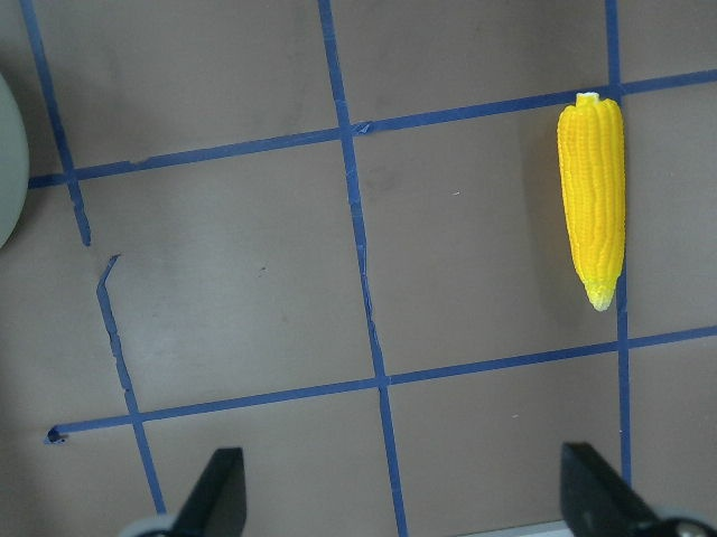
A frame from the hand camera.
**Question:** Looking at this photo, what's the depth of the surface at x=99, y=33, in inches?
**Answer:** About 17 in from the camera.

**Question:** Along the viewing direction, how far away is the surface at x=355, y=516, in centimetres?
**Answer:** It's roughly 55 cm from the lens.

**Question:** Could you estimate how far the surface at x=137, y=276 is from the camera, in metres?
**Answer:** Its depth is about 0.48 m.

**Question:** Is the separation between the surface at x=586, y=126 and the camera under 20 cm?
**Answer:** Nope.

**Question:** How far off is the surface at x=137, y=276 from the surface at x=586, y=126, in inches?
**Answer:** Close to 16 in.

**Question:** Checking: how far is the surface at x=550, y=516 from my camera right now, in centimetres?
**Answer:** About 55 cm.

